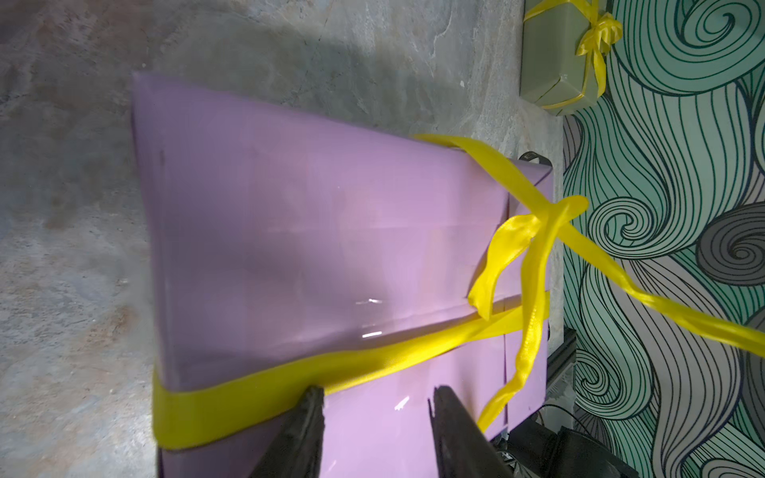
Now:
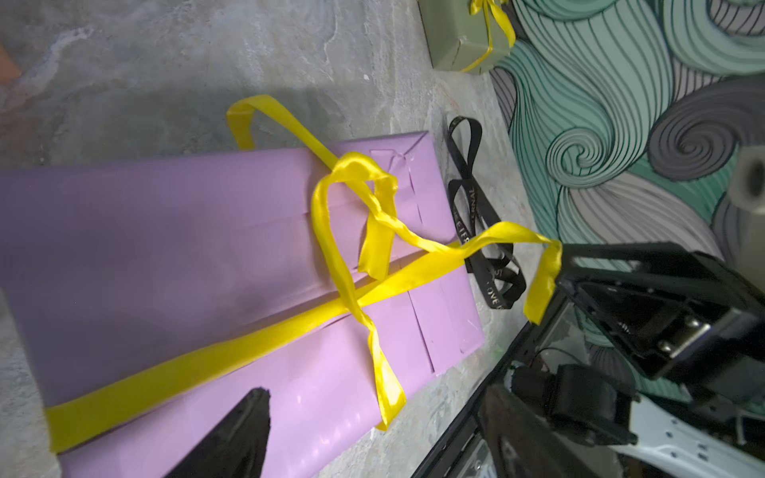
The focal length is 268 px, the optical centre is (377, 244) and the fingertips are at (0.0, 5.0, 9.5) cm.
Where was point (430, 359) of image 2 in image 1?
[506, 410]
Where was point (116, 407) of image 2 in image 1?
[243, 407]
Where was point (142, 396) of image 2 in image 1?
[267, 399]
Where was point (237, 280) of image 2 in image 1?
[374, 285]
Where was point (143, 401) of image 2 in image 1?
[268, 405]
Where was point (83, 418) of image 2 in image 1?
[210, 417]
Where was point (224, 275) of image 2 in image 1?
[363, 275]
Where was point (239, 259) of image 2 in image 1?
[379, 260]
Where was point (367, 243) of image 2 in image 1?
[487, 274]
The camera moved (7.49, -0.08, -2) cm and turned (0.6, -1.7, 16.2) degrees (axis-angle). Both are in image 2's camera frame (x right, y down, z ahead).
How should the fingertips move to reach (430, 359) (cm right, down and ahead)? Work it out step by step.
In image 1: (506, 410)
Lens distortion: small
With the camera's turn undone = (506, 410) rotated by (-0.6, 1.7, -16.2) degrees = (560, 372)
Disparity in x = 560 − 430 = 130 px
Pixels from centre = 560 − 377 = 183 px
Depth = (focal length × move right − pixels from centre × move ahead) ÷ disparity = (268 × 7.49 − 183 × (-2)) ÷ 130 = (2007.32 − (-366)) ÷ 130 = 2373.32 ÷ 130 = 18.3 cm
Right of the camera ≈ 3.6 cm
Down from the camera ≈ 7.4 cm
From the fingertips = (right, down, depth) − fingertips = (3.6, 7.4, 18.3) − (0.0, 5.0, 9.5) = (3.6, 2.4, 8.8) cm
If I closed now, would that point be between the fingertips? no
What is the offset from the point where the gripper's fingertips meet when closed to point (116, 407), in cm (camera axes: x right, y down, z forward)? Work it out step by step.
In image 1: (243, 407)
Lens distortion: small
With the camera's turn undone = (243, 407) rotated by (-0.6, 1.7, -16.2) degrees = (302, 439)
Disparity in x = 302 − 116 = 186 px
Pixels from centre = 302 − 377 = -75 px
Depth = (focal length × move right − pixels from centre × move ahead) ÷ disparity = (268 × 7.49 − (-75) × (-2)) ÷ 186 = (2007.32 − 150) ÷ 186 = 1857.32 ÷ 186 = 10.0 cm
Right of the camera ≈ -9.8 cm
Down from the camera ≈ 5.7 cm
From the fingertips = (right, down, depth) − fingertips = (-9.8, 5.7, 10.0) − (0.0, 5.0, 9.5) = (-9.8, 0.7, 0.5) cm
If I closed now, would that point be between the fingertips? no
